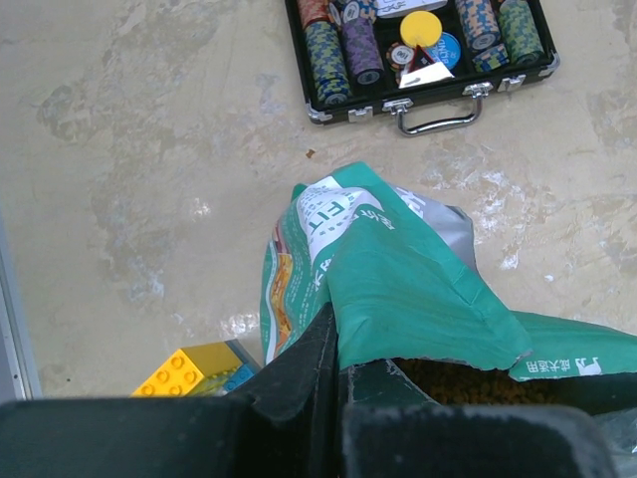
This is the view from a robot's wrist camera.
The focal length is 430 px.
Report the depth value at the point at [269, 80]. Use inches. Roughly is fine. 21 in
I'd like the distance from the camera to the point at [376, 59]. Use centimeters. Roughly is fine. 49 cm
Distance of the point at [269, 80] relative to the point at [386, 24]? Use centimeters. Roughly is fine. 16 cm
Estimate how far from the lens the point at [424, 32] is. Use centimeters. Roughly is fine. 50 cm
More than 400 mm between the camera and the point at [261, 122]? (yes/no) yes
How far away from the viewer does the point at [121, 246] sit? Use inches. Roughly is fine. 21 in
